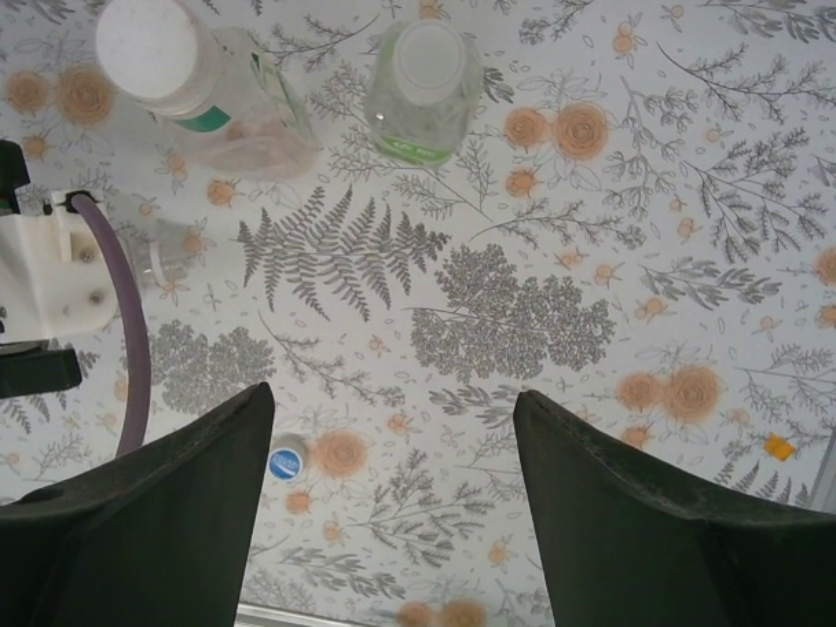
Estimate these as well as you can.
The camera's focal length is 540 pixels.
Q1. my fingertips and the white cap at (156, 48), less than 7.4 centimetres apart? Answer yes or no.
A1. no

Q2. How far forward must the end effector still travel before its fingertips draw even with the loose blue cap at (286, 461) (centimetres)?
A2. 11.0 centimetres

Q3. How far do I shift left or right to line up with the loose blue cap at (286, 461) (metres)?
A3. left: 0.086 metres

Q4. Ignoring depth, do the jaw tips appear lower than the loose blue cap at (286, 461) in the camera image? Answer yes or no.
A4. no

